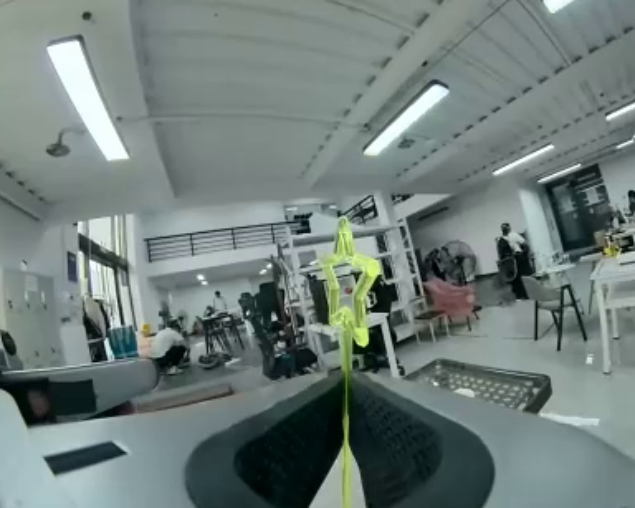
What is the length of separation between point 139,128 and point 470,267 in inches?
198.89

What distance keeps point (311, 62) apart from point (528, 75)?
7.626 ft

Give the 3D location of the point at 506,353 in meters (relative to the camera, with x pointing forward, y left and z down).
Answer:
(2.005, -1.896, 1.032)

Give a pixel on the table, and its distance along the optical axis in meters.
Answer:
(434, 318), 2.955 meters

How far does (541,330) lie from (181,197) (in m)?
4.805

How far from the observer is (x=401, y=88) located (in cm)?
206.8

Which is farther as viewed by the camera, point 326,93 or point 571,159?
point 571,159

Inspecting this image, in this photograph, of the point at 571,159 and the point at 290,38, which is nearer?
the point at 290,38

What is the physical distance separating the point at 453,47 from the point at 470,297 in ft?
10.173

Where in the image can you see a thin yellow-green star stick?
[348, 383]

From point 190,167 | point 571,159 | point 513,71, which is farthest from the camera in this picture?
point 571,159

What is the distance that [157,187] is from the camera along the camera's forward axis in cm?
276.4

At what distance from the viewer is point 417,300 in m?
3.391

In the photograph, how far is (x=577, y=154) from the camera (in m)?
3.447

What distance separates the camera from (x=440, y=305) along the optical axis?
343.1cm

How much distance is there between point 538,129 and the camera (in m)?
2.866

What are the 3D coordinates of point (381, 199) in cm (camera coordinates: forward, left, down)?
(427.1, -111.9, -97.8)

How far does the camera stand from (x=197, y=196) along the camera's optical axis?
10.727ft

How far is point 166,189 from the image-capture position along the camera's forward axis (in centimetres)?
281.2
